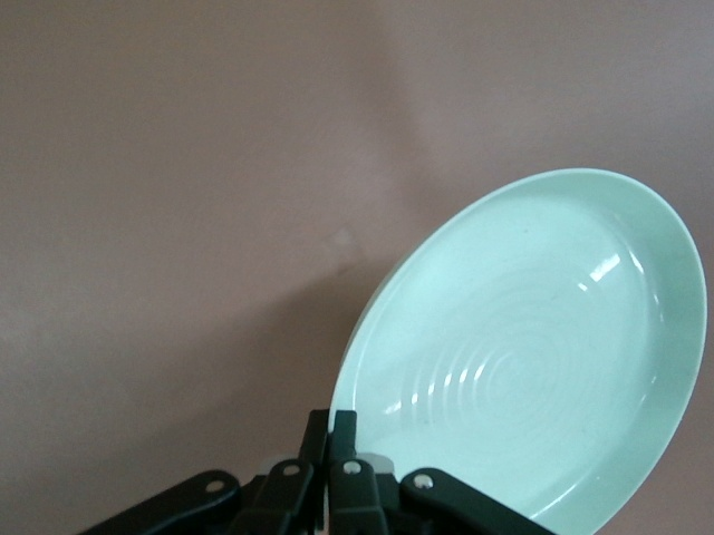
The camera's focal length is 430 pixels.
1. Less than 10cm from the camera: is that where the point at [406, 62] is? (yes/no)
No.
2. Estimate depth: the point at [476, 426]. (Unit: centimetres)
17.9cm.
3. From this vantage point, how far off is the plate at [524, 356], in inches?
7.0in.
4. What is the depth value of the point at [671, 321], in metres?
0.196m.
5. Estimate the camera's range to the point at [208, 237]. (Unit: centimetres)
28.5cm.
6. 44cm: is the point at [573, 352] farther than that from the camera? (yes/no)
No.
